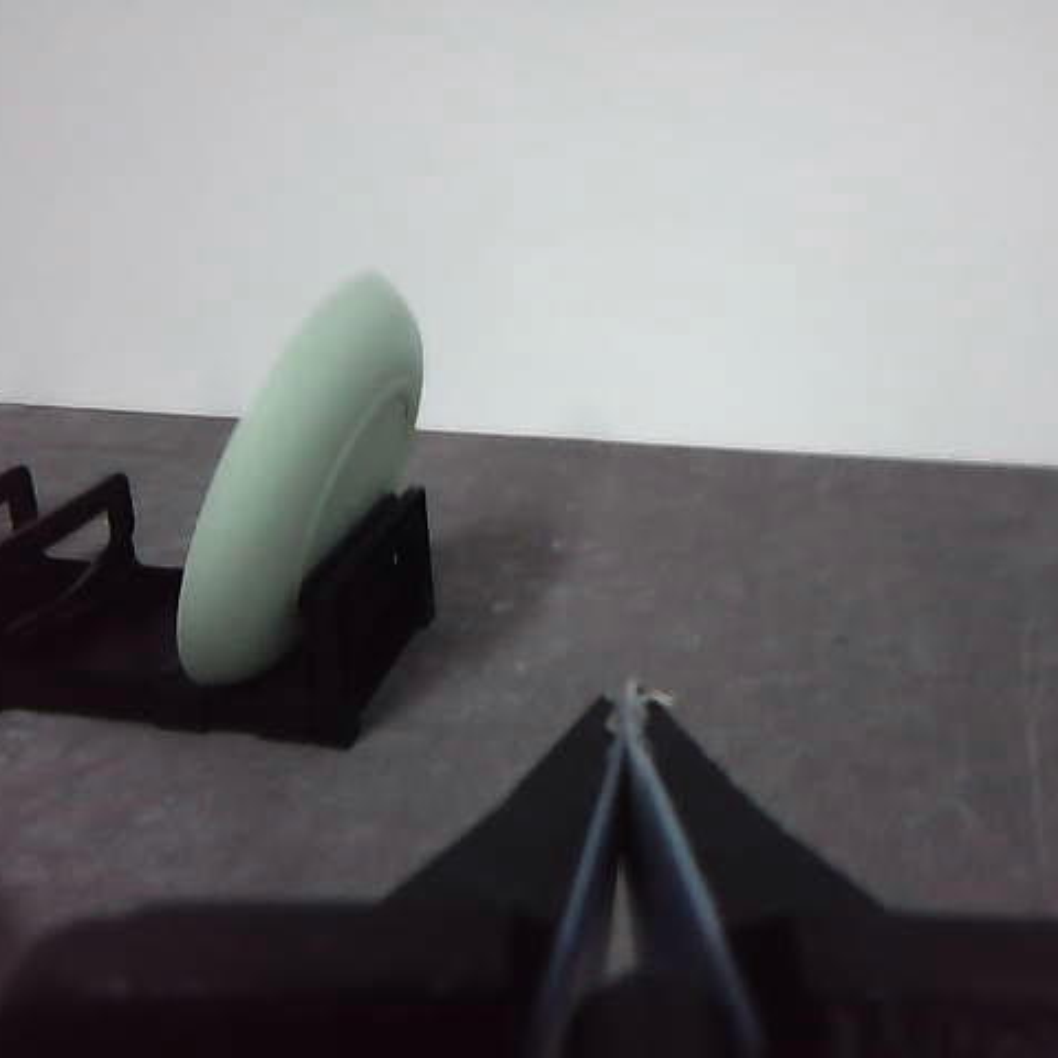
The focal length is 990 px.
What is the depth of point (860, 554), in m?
0.62
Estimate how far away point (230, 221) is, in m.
0.76
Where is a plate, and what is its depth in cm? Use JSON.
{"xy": [322, 441], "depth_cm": 38.1}
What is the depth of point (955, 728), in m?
0.46
